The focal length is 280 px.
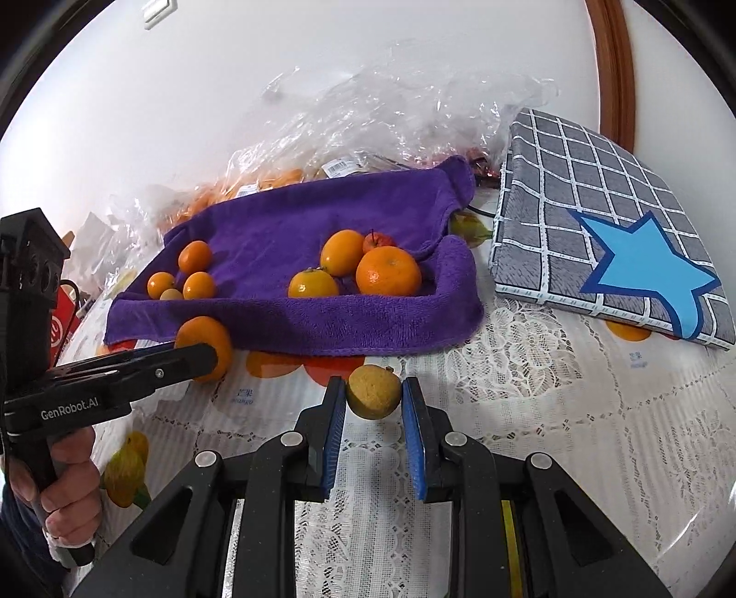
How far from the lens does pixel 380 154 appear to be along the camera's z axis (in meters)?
0.319

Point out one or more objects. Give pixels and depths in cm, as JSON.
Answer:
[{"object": "small yellow-brown fruit", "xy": [373, 391], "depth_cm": 11.0}]

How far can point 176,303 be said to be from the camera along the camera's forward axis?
0.179 metres

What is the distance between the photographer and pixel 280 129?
1.216ft

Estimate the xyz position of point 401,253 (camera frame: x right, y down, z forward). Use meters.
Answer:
(0.017, -0.037, 0.172)

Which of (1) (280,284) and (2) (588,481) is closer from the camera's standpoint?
(2) (588,481)

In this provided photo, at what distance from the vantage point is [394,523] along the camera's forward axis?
0.097 metres

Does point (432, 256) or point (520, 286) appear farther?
point (432, 256)

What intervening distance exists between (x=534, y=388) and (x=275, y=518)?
0.436ft

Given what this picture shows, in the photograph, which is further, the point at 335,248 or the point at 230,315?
the point at 335,248

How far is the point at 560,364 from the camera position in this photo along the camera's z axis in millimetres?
132

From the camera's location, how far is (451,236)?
172mm

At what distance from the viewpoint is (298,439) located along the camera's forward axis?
0.077 meters

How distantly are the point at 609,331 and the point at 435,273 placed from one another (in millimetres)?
127

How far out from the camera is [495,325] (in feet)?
0.532

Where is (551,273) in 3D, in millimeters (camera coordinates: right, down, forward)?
(112, -25, 151)

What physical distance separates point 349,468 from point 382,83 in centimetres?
39.0

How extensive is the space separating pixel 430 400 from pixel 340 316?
64mm
